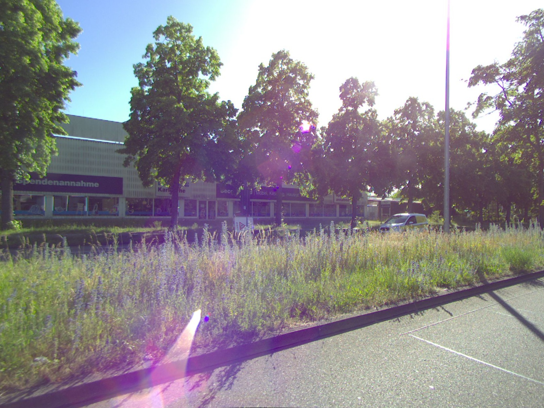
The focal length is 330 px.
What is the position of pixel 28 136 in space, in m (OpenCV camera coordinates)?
(-15.72, -4.16, 21.27)

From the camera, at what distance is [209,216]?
35.7 metres

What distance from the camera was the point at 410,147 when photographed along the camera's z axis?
38108 mm

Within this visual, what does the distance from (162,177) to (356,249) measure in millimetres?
22577

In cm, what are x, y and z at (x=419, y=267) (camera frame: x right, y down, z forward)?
(288, 120, 661)

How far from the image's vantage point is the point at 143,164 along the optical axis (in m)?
24.1

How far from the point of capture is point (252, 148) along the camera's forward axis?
91.8 feet

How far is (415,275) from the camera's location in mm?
5948

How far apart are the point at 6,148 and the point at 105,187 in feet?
42.4

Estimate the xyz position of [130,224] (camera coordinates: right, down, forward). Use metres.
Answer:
(-11.30, 1.55, 26.48)

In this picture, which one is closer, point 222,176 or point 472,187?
point 222,176

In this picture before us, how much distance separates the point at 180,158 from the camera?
79.4 ft

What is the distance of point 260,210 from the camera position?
130 ft

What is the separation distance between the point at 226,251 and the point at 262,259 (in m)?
1.01

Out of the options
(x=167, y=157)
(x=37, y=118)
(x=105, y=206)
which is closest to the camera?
(x=37, y=118)

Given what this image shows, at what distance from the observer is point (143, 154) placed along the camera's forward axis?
24.3 meters

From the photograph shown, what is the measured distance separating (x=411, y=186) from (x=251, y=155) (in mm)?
23141

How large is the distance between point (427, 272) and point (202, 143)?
64.9 feet

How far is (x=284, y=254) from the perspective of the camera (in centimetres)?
632

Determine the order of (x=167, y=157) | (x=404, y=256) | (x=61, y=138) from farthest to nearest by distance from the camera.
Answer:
1. (x=61, y=138)
2. (x=167, y=157)
3. (x=404, y=256)

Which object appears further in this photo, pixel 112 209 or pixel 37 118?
pixel 112 209

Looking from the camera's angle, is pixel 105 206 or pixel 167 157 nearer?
pixel 167 157

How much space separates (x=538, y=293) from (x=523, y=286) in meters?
0.62
